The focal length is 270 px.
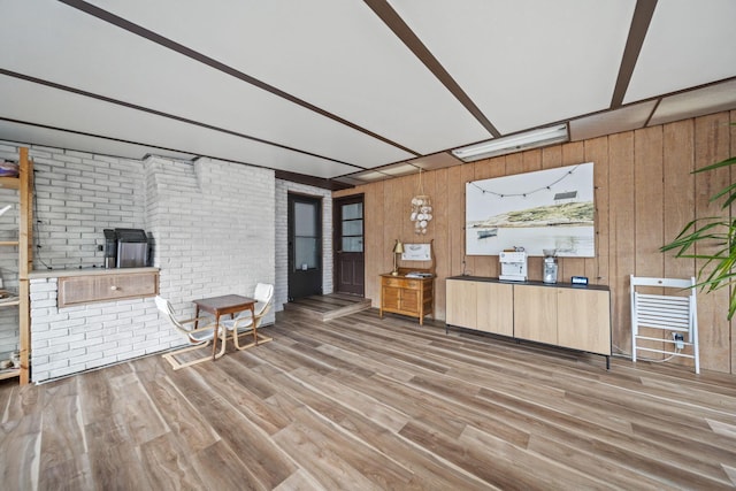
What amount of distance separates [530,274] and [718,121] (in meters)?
2.33

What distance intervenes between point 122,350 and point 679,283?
20.6 feet

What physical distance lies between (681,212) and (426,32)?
3.38m

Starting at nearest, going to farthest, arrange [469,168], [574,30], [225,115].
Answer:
[574,30] → [225,115] → [469,168]

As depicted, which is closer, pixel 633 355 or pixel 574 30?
pixel 574 30

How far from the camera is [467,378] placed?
2748 millimetres

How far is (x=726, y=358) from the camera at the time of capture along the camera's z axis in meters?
2.78

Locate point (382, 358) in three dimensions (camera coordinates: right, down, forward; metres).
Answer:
(0.17, 1.33, 3.25)

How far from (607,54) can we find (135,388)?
4.77 m

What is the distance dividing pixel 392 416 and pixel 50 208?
4.53 meters

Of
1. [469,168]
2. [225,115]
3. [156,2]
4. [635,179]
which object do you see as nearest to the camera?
[156,2]

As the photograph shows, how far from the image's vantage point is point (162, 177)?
3.71m

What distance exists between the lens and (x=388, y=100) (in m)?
2.43

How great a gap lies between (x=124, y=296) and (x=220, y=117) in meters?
2.47

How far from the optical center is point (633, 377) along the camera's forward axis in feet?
8.99

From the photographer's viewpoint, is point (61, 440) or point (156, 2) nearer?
point (156, 2)

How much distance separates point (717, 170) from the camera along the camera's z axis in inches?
110

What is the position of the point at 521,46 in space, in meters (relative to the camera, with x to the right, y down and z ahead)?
(0.99, -1.29, 1.78)

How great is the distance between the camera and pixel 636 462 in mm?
1700

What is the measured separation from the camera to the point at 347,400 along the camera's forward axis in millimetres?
2383

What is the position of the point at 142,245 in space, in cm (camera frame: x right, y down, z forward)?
(-292, 0, 355)

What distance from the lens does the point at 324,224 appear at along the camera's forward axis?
6258mm

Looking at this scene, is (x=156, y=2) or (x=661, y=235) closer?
(x=156, y=2)
